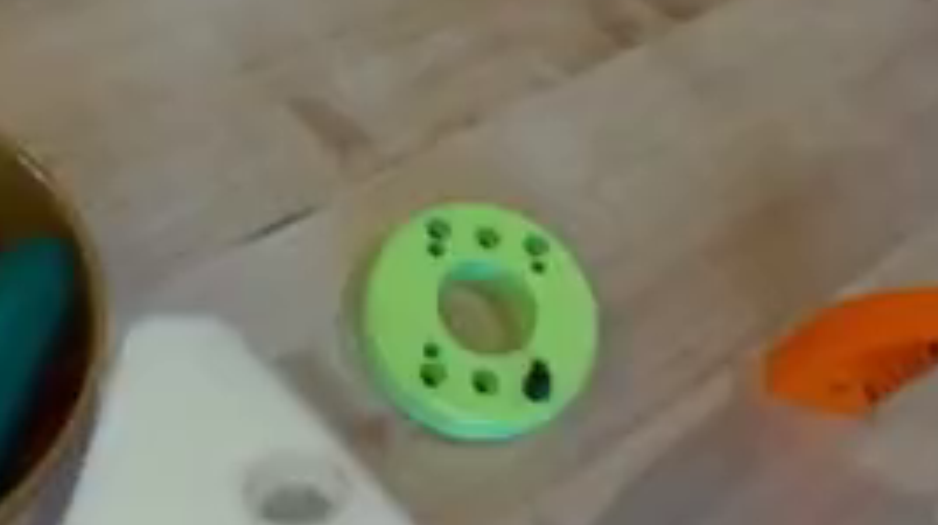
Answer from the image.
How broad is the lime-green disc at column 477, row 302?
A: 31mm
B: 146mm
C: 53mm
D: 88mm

D

